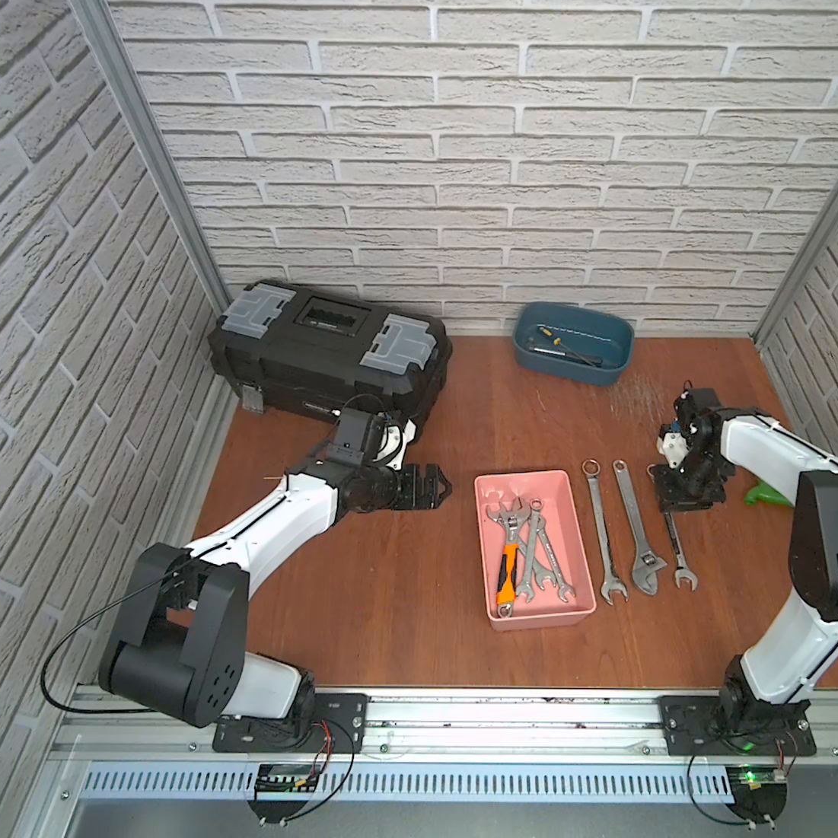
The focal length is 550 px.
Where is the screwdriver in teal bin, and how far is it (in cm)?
(559, 341), 120.3 cm
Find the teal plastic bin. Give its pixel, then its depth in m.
(575, 342), 1.210 m
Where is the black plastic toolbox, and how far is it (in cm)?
(358, 358), 94.2 cm
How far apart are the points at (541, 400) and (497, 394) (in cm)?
9.0
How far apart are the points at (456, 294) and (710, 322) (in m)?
0.575
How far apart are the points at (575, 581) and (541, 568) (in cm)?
5.7
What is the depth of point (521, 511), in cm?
94.7
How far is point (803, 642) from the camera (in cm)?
56.3
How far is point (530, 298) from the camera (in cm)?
120.1
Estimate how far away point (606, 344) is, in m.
1.195
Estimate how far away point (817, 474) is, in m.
0.521
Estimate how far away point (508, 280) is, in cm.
116.5
